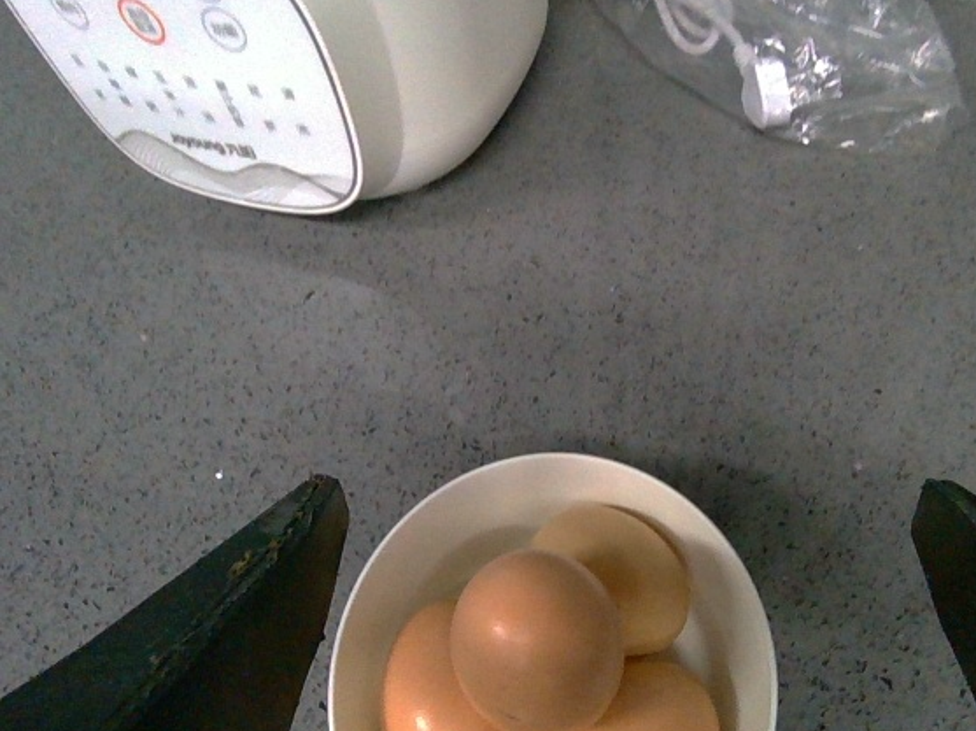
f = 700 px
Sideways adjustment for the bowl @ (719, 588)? Approximately 37 millimetres to the right.
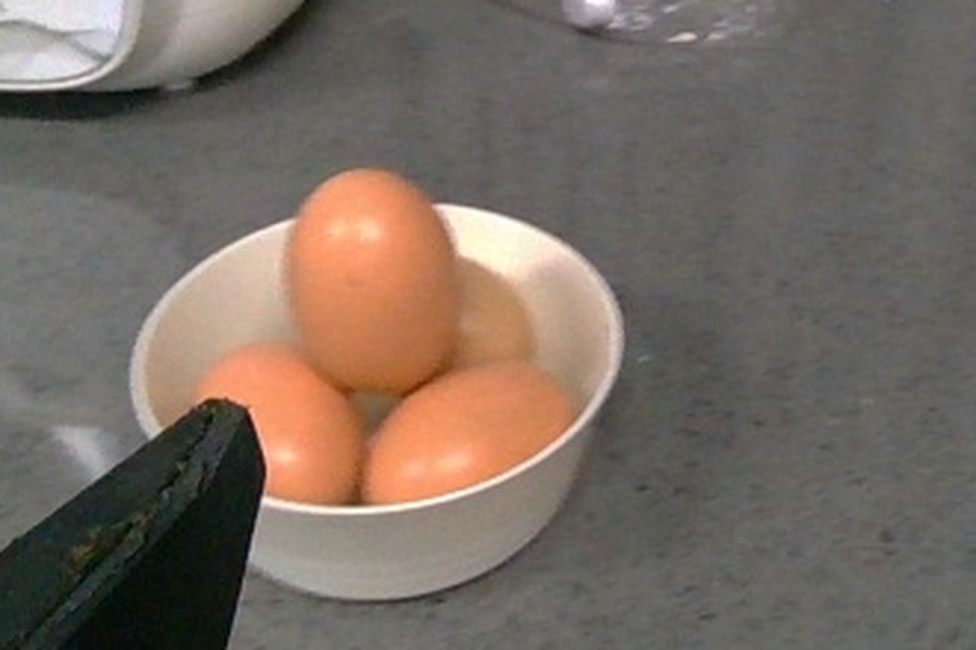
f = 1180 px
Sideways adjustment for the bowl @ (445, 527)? Approximately 48 millimetres to the left.
